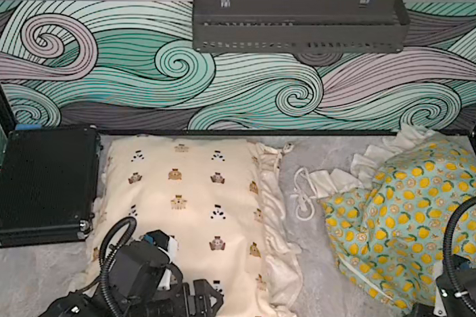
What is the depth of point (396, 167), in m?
1.036
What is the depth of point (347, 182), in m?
1.088
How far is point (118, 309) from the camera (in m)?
0.592
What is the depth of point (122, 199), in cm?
96.8
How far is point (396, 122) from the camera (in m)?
1.257
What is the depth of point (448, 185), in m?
0.992
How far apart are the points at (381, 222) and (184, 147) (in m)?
0.436
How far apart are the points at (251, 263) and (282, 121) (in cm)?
46.7
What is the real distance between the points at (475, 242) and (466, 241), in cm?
1.7
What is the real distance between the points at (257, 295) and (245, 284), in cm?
2.8
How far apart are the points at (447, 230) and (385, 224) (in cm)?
40.3
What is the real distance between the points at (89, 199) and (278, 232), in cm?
40.6
